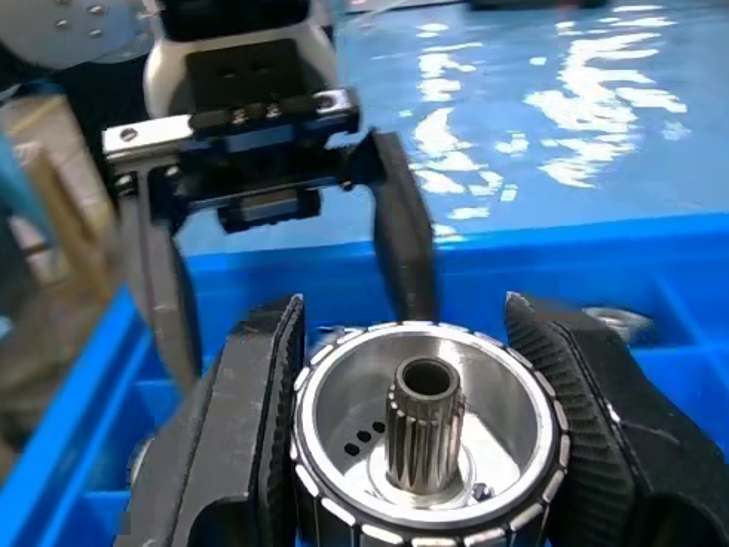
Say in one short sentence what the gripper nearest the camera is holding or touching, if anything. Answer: It is holding a round, hollow metal part with a ridged post in its centre.
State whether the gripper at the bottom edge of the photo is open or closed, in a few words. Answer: Partly open, closed around an object.
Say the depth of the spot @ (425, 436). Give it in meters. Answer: 0.069 m
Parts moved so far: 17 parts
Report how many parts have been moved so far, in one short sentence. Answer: 17 parts have been moved so far.
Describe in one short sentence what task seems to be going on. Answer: Robot grippers seem to be picking up or moving metal parts at a blue divided bin.
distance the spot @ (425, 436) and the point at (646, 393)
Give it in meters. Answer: 0.027 m
